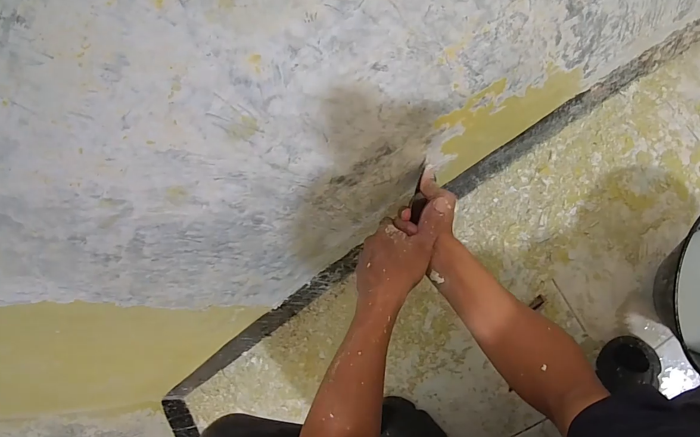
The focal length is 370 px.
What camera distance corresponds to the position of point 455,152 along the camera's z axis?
18.86 inches

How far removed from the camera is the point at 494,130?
0.47 meters

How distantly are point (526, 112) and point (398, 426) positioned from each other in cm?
56.5

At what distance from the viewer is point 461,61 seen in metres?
0.33

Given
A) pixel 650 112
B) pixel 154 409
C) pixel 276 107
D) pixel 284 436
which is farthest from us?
pixel 154 409

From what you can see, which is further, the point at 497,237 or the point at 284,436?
the point at 497,237

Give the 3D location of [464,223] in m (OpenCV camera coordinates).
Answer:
(0.202, 0.008, 0.626)

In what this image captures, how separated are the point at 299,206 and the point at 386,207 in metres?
0.15

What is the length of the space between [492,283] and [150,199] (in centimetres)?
36.9

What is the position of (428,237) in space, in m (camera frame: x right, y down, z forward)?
(0.090, 0.022, 0.413)

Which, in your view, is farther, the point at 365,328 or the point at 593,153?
the point at 593,153

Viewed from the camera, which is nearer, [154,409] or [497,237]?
[497,237]

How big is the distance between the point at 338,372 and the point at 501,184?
17.22 inches

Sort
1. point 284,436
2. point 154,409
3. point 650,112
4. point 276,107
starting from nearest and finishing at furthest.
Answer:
1. point 276,107
2. point 284,436
3. point 650,112
4. point 154,409

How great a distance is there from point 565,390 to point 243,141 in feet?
1.31

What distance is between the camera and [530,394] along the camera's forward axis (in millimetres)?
337

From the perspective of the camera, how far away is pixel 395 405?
24.32 inches

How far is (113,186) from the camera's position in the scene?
0.27m

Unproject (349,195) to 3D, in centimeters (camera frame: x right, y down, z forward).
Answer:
(-0.1, -3.0, 46.5)

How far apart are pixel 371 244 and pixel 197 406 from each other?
89.1cm

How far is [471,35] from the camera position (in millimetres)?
294

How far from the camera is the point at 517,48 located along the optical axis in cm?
32.9

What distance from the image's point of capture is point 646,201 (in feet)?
1.53
